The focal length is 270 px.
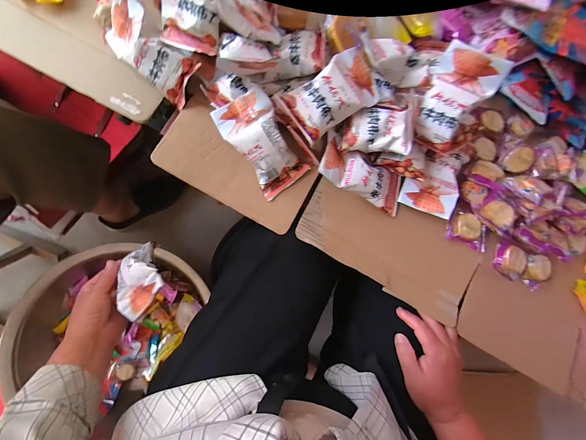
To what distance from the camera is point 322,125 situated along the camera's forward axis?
0.340 m

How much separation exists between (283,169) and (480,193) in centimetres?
30.6

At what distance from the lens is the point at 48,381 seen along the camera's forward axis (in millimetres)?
324

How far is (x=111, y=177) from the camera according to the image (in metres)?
0.656

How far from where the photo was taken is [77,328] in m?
0.379

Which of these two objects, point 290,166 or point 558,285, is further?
point 558,285

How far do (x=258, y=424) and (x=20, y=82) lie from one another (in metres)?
0.903

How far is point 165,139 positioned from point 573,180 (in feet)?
2.086

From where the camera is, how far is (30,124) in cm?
38.6

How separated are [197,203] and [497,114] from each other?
0.744m

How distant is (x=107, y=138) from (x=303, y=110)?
57.0 cm

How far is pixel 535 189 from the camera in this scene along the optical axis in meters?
0.376

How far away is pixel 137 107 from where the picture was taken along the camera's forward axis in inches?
15.08

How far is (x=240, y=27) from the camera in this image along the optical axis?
1.073 feet

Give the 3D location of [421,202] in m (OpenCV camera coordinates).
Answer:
(0.192, -0.026, 0.397)

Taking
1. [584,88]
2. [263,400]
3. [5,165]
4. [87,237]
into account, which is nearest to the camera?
[263,400]

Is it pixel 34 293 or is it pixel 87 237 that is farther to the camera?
pixel 87 237

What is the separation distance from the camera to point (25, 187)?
17.06 inches

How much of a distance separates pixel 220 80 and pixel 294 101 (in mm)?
116

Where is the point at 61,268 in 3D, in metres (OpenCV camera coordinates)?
(-0.550, 0.114, 0.631)

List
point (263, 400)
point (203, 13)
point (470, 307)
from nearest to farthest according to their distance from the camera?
point (263, 400)
point (203, 13)
point (470, 307)

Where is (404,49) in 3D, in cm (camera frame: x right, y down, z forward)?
(14.1, -21.6, 33.5)
